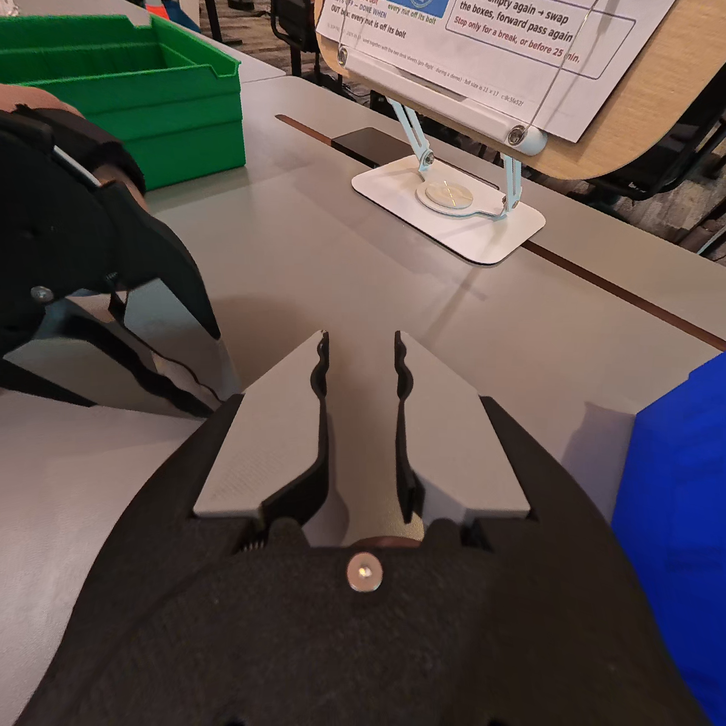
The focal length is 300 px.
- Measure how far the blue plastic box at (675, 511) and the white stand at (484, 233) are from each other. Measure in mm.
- I'd say 315 mm.
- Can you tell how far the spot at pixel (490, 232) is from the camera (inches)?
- 14.5 in.
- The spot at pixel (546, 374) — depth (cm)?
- Roughly 25.9 cm.
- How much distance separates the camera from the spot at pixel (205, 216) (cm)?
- I'd estimate 33.6 cm.
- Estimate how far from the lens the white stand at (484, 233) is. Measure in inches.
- Close to 14.4 in.
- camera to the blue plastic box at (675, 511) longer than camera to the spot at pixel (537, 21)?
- no
